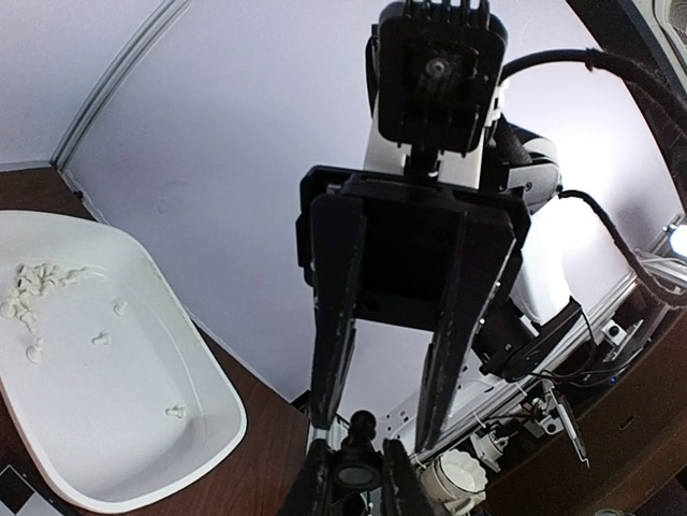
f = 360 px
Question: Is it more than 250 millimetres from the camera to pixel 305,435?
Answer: Yes

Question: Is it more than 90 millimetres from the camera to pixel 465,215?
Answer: Yes

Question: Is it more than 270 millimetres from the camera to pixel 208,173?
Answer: Yes

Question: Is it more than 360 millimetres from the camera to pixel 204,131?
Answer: Yes

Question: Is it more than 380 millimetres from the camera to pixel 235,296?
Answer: Yes

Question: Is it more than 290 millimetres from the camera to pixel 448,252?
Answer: No

